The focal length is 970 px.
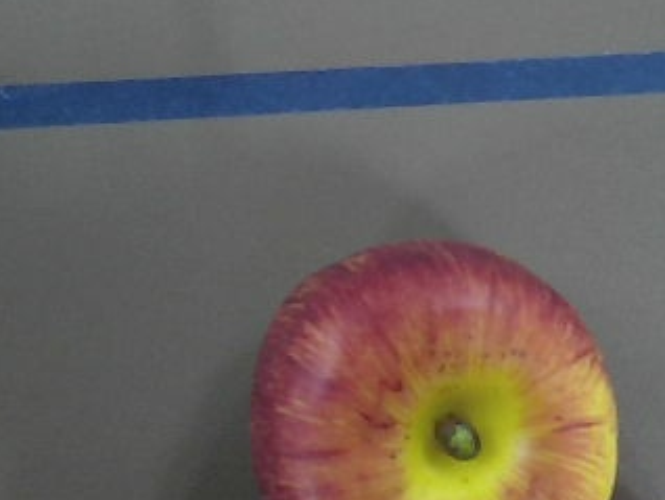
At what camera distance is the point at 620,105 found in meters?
0.223

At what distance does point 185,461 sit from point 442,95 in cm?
10.2

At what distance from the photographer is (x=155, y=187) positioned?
22.4 centimetres

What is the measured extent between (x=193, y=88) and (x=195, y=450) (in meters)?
0.082

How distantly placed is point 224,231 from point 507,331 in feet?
0.270

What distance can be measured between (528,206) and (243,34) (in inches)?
3.01

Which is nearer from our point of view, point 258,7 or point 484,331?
point 484,331

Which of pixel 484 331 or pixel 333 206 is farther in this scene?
pixel 333 206

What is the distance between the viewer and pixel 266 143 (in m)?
0.223

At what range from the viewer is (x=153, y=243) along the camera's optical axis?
22.4 cm

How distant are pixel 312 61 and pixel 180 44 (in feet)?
0.098

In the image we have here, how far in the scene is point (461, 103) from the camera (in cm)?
22.2

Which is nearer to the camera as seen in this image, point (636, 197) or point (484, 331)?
point (484, 331)

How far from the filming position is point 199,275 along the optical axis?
224 mm

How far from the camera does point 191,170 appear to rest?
0.223 m

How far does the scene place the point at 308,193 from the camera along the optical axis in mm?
223

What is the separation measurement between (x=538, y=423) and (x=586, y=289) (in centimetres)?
6.6

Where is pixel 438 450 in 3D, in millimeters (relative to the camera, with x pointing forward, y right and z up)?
(167, 18, -35)

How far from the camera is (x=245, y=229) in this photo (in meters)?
0.224

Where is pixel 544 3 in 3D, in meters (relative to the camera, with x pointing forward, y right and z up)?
(0.222, 0.049, 0.058)

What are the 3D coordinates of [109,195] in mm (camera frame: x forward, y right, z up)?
(224, -50, 12)
